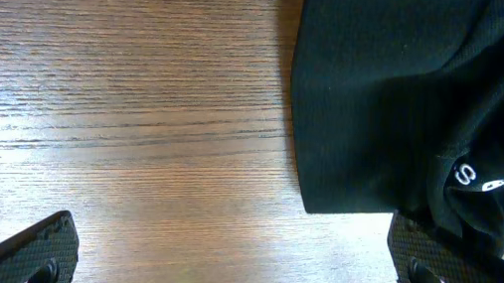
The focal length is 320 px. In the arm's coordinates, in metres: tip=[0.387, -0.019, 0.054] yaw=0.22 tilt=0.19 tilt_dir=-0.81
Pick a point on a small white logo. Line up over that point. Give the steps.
Small white logo: at (465, 173)
Going straight down, the gripper lands at: (220, 106)
Gap right in the picture ≈ 0.114 m
Gap up in the picture ≈ -0.027 m
Picture right, in the arm's axes = (cos(yaw), sin(yaw)) = (cos(0.22), sin(0.22)) = (0.976, 0.218)
Picture up, in the arm's axes = (-sin(yaw), cos(yaw)) = (-0.218, 0.976)
Move = gap right * picture right + gap up * picture up = 0.114 * (0.976, 0.218) + (-0.027) * (-0.218, 0.976) = (0.117, -0.002) m
Target = tip + move = (0.387, -0.019) + (0.117, -0.002) = (0.504, -0.021) m
Distance to move = sqrt(0.117^2 + (-0.002)^2) = 0.117 m
Lined up to begin with (within 0.02 m)? 0.117 >= 0.02, so no
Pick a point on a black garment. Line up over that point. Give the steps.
Black garment: at (423, 67)
Going straight down, the gripper lands at: (220, 106)
Gap right in the picture ≈ 0.087 m
Gap up in the picture ≈ 0.021 m
Picture right, in the arm's axes = (cos(yaw), sin(yaw)) = (cos(0.22), sin(0.22)) = (0.976, 0.218)
Picture up, in the arm's axes = (-sin(yaw), cos(yaw)) = (-0.218, 0.976)
Move = gap right * picture right + gap up * picture up = 0.087 * (0.976, 0.218) + 0.021 * (-0.218, 0.976) = (0.080, 0.039) m
Target = tip + move = (0.387, -0.019) + (0.080, 0.039) = (0.467, 0.020) m
Distance to move = sqrt(0.080^2 + 0.039^2) = 0.089 m
Lined up to begin with (within 0.02 m)? 0.089 >= 0.02, so no
